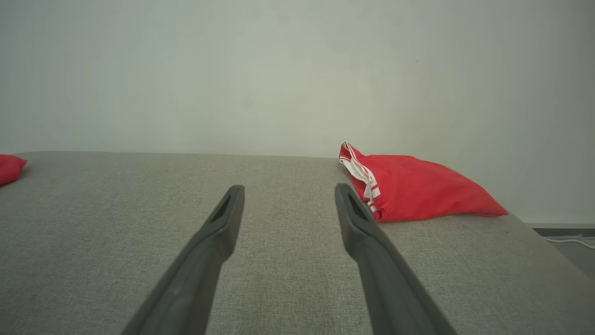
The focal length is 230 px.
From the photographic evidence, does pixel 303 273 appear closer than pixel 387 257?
No

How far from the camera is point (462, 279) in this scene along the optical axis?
0.717 feet

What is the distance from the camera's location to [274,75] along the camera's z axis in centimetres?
53.7

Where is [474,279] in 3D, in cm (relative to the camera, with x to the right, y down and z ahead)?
(17.5, 9.5, 21.9)

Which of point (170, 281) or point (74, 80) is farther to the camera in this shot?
point (74, 80)

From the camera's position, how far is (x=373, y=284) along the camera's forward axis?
0.07 m

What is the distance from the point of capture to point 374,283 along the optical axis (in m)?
0.07

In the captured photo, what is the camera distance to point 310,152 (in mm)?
624

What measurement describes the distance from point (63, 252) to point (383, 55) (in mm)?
635

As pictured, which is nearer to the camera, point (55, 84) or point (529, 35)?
point (529, 35)

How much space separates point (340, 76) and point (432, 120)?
26.3 cm

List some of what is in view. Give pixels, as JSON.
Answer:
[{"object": "white cable", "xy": [567, 240]}]

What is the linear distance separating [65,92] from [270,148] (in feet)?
1.83

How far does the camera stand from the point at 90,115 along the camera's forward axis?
0.59 meters

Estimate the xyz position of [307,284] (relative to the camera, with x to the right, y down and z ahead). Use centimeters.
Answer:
(0.8, 9.2, 20.7)

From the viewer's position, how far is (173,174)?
0.36m

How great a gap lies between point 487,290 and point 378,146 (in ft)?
1.48

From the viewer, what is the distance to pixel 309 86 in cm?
54.6
